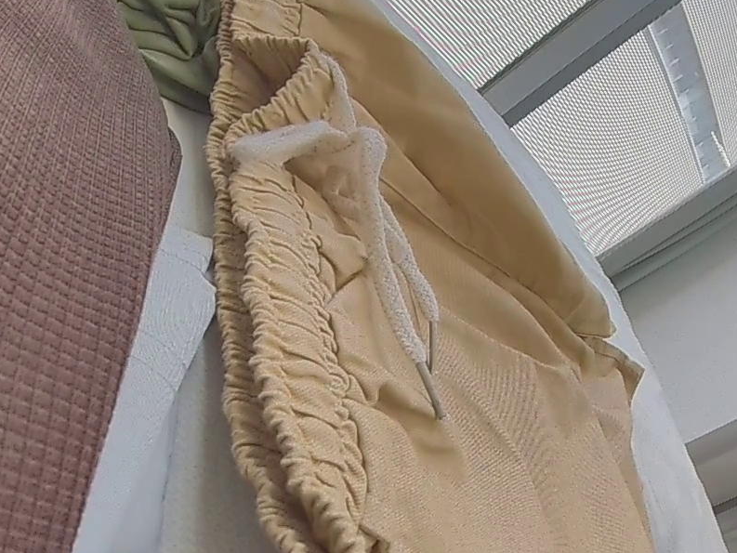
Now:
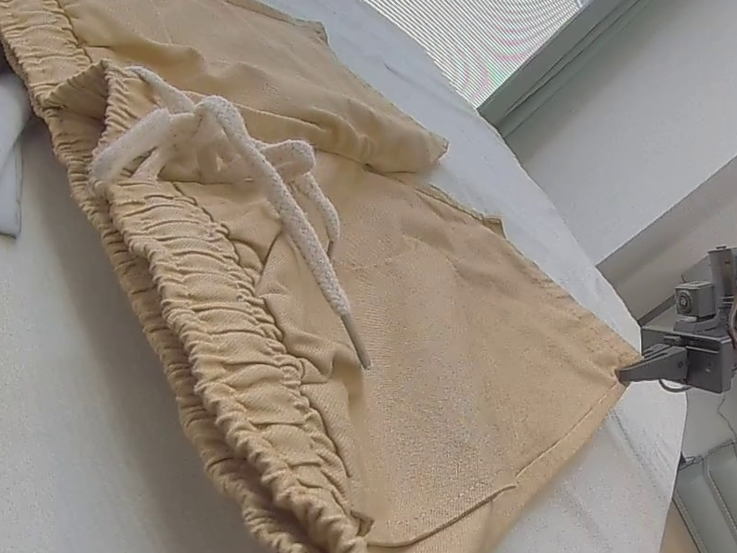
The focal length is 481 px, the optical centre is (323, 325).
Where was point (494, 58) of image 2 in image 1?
[614, 216]
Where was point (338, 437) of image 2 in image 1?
moved
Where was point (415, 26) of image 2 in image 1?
[545, 172]
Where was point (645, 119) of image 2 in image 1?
out of view
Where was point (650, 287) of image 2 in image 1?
[722, 479]
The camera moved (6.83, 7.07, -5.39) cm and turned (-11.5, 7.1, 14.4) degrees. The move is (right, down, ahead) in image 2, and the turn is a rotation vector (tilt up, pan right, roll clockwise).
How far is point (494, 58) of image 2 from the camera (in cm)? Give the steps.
Match in image 1: (614, 216)
Lens distortion: too large to triangulate
Depth by eye ≈ 181.8 cm
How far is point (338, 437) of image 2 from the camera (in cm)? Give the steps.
Match in image 1: it moved, so can't triangulate
Depth by eye ≈ 10.4 cm
